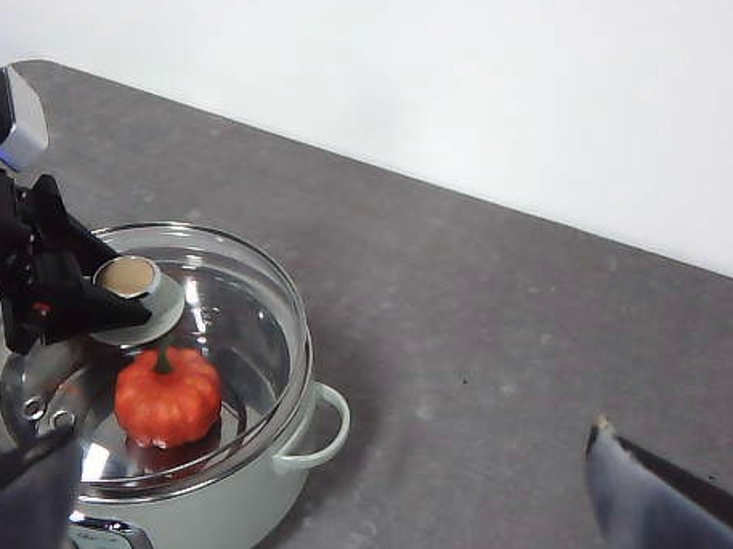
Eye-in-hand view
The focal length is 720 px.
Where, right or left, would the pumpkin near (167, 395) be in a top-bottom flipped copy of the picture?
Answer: left
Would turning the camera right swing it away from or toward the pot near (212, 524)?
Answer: away from
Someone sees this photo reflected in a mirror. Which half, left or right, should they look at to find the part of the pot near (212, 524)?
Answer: right
